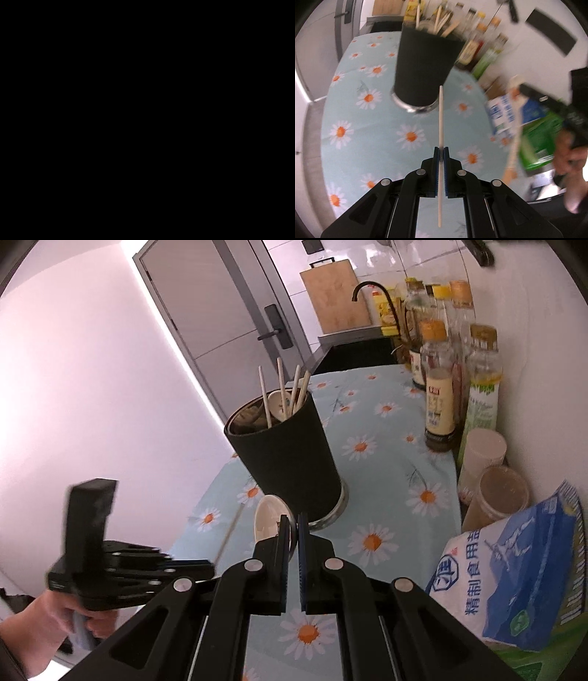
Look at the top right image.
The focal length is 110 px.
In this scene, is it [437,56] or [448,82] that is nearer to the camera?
[437,56]

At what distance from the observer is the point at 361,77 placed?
22.8 cm

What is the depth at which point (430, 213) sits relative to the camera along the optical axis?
0.146 m

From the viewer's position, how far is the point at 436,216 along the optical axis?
0.145 metres

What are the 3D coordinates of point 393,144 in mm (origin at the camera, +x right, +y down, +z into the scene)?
(-87, 40, 187)

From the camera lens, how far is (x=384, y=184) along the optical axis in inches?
2.40

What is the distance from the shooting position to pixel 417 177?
7.1 centimetres

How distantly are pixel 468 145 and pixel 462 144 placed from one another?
0.047 feet

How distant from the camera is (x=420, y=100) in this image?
219 millimetres

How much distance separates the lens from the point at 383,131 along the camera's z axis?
191 mm

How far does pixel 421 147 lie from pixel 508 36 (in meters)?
0.447

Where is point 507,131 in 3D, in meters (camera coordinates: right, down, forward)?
(0.203, 0.029, 0.308)

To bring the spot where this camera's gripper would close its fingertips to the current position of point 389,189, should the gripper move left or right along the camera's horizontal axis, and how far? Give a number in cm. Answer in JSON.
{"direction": "left", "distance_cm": 3.4}

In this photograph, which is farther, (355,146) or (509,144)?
(509,144)

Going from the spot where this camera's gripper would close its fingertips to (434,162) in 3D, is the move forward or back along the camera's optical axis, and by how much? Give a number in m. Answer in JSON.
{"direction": "back", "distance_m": 0.037}

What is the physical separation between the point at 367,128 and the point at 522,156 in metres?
0.413

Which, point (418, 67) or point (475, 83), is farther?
point (475, 83)

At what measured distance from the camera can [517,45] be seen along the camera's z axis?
9.83 inches

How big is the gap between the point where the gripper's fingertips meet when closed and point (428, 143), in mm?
86

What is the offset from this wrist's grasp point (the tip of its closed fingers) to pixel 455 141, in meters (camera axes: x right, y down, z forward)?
(0.028, 0.005, 0.105)

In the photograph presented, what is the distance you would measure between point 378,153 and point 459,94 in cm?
25.4

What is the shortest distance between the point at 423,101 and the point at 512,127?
0.259 metres

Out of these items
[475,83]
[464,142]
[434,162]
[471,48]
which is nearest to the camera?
[434,162]

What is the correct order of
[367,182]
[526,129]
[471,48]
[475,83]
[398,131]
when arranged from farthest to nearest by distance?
[475,83]
[471,48]
[526,129]
[398,131]
[367,182]

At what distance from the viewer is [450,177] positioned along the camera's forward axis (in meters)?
0.077

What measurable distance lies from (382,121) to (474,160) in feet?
0.672

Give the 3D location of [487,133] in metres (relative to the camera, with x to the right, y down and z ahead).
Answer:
(0.120, 0.029, 0.279)
